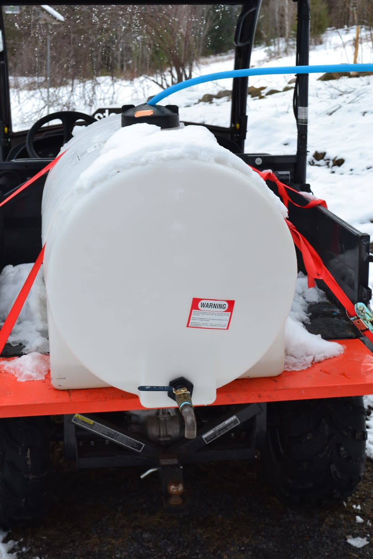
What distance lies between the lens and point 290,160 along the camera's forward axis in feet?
10.4

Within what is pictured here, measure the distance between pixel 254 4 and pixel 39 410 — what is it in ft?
8.75

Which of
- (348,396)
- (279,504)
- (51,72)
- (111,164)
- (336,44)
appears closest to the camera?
(111,164)

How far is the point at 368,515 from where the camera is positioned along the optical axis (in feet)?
7.73

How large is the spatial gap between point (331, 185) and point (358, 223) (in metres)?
1.21

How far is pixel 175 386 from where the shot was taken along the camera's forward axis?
1.72 m

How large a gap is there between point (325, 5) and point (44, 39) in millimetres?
9029

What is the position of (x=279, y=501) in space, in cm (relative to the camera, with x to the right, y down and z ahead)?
(40, 94, 245)

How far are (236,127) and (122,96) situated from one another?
0.77m

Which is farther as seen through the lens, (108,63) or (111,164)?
(108,63)

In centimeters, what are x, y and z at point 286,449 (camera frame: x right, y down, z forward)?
(39, 67, 227)

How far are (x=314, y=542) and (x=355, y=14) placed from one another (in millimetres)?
10597

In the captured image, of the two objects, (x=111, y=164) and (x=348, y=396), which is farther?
(x=348, y=396)

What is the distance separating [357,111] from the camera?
8.77 m

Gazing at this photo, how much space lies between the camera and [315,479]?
2258 millimetres

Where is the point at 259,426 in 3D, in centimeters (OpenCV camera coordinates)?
(28, 56, 220)

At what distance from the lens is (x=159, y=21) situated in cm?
335

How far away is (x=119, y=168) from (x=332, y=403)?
1207 millimetres

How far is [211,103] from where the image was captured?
12.4ft

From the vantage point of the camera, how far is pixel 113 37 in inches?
132

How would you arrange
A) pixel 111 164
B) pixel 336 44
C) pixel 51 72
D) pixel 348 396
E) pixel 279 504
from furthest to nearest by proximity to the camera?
pixel 336 44 > pixel 51 72 > pixel 279 504 > pixel 348 396 > pixel 111 164

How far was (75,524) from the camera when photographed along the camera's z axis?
233cm

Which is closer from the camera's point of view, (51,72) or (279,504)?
(279,504)
